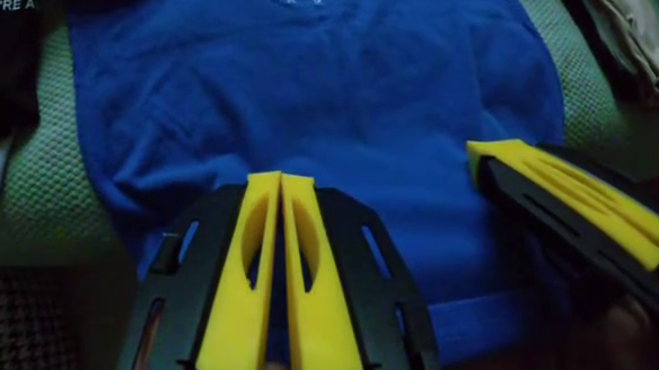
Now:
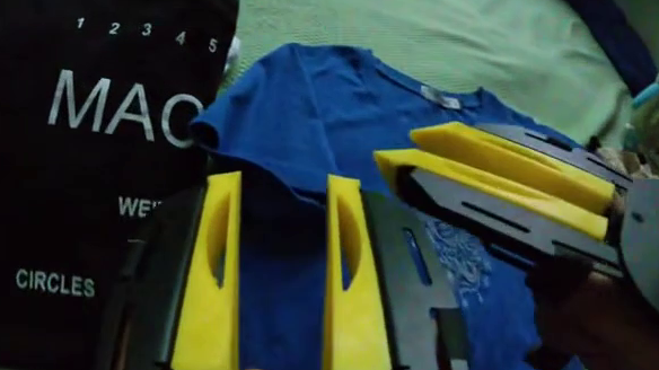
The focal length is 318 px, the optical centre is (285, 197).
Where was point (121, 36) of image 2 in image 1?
out of view
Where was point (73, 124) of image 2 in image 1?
out of view
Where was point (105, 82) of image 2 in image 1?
out of view
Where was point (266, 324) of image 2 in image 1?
[96, 62]
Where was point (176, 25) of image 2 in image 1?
out of view
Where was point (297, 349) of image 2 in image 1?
[123, 73]
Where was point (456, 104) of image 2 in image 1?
out of view
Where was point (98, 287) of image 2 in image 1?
out of view
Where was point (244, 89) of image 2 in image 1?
out of view
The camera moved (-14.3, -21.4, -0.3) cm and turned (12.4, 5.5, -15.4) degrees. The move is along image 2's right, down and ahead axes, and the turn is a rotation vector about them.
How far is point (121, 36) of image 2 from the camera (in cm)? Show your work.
In image 1: out of view, so can't triangulate
Depth: about 20.5 cm
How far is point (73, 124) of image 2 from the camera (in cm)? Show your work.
In image 1: out of view, so can't triangulate
Depth: about 18.6 cm
